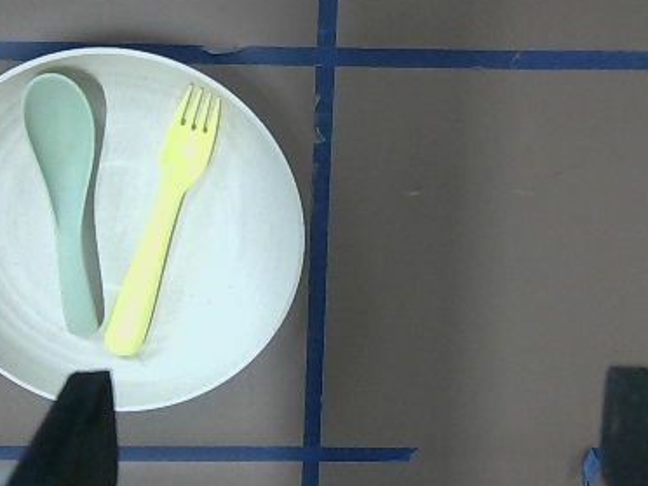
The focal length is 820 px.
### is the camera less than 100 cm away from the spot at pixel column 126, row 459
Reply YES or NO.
YES.

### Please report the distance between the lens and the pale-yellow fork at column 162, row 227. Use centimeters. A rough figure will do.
44 cm.

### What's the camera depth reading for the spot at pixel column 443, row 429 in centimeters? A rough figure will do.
50 cm.

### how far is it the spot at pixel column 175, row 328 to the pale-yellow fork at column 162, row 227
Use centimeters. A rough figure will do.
6 cm.

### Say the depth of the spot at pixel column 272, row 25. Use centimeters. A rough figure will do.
41 cm.

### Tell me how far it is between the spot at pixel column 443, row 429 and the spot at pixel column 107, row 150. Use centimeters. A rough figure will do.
26 cm.

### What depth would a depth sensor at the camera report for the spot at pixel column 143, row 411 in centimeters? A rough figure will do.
49 cm.

